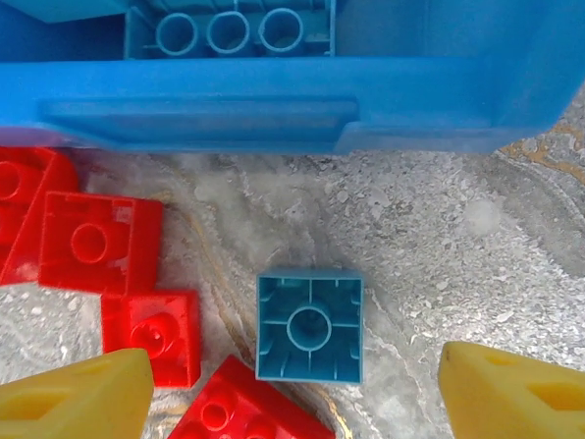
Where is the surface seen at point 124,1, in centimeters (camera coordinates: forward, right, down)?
(11.1, -4.9, -6.4)

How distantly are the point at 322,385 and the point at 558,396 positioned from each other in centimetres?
8.0

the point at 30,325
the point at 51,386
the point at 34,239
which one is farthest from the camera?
the point at 30,325

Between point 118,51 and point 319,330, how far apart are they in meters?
0.12

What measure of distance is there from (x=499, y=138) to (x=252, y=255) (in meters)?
0.09

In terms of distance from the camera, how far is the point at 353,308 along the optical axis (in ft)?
0.39

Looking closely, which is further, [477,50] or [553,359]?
[553,359]

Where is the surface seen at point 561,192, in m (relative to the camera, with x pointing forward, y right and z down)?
(0.128, 0.090, -0.009)

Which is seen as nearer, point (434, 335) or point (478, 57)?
point (478, 57)

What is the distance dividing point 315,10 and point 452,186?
75 millimetres

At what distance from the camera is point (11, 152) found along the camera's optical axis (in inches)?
5.07

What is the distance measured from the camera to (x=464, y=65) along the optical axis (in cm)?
7.7

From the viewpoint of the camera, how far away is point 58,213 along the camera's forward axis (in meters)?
0.12

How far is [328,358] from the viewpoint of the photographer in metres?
0.12

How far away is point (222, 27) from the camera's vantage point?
119 millimetres

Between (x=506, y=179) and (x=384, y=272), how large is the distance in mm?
52

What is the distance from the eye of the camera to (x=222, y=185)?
0.14 m

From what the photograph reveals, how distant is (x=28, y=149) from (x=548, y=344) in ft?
0.61

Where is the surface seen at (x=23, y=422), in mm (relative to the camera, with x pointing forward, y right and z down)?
(60, -42, 32)

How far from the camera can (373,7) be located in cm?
13.1

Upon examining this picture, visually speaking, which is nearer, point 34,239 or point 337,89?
point 337,89

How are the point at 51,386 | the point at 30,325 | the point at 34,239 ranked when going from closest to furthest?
the point at 51,386 → the point at 34,239 → the point at 30,325

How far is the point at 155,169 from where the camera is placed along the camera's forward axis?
0.14 meters
